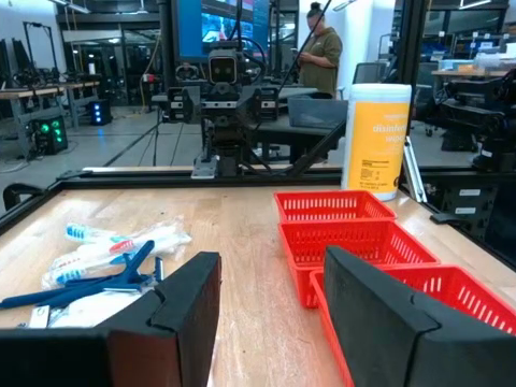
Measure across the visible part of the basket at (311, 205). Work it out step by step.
Physical size ≈ 15.2 cm
Opposite edges: (278, 207), (382, 204)
Size in the image = √((382 − 278)² + (207 − 204)²) = 104 px
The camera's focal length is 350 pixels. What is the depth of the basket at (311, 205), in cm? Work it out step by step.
Depth = focal length × physical size ÷ size in the image = 350 × 15.2 ÷ 104 = 51.2 cm
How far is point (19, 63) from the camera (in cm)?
396.5
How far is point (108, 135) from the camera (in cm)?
457.6
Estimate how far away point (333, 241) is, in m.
0.454
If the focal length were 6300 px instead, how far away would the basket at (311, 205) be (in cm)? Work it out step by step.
Depth = focal length × physical size ÷ size in the image = 6300 × 15.2 ÷ 104 = 920.8 cm
